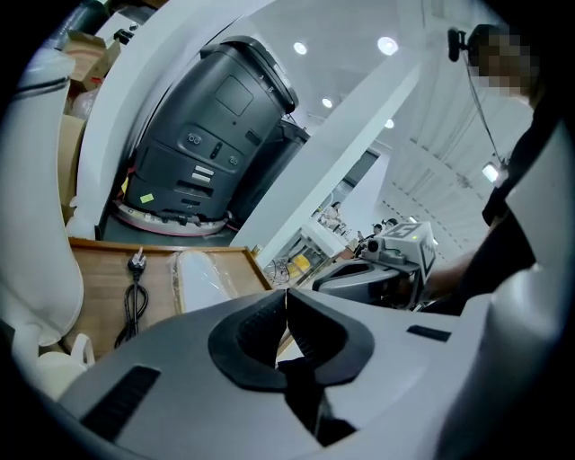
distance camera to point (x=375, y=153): 4.82 meters.
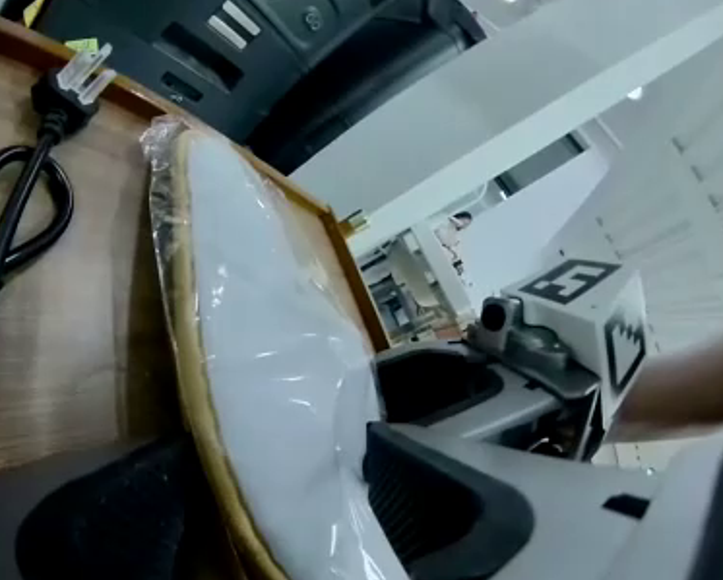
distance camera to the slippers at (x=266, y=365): 0.09 meters.
